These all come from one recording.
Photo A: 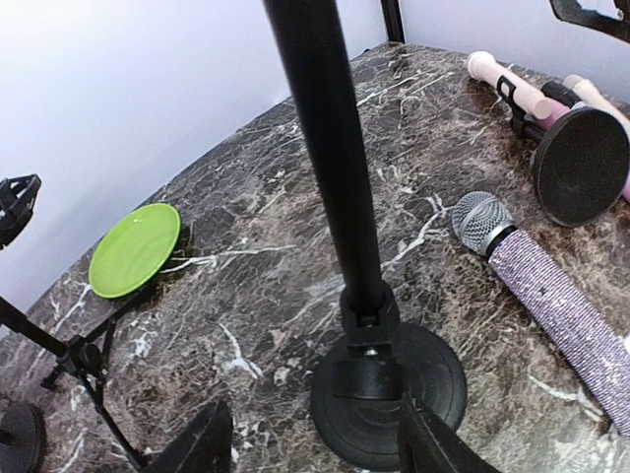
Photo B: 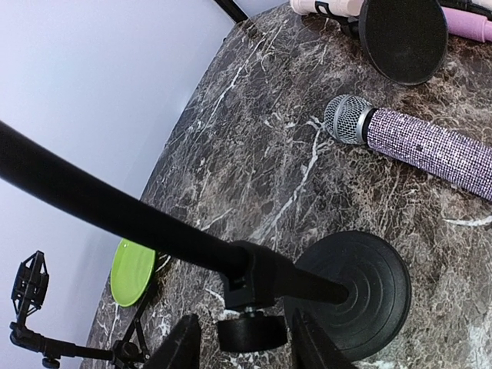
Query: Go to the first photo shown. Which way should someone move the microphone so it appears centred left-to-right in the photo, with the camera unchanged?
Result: Left.
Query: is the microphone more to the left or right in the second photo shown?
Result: Right.
